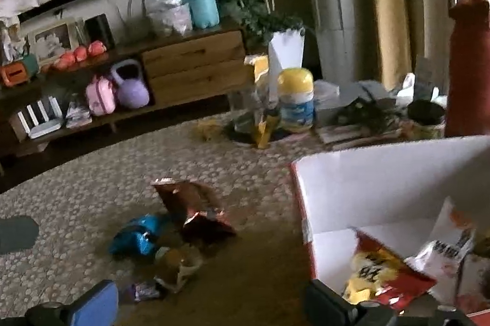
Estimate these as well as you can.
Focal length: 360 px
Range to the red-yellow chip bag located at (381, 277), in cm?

~25.6 centimeters

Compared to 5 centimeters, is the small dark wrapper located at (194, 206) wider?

yep

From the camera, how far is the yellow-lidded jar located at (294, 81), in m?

~0.544 meters

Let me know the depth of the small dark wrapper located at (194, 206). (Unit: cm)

~41.7 centimeters

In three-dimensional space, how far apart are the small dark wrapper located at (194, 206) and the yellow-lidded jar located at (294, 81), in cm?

~28.5 centimeters

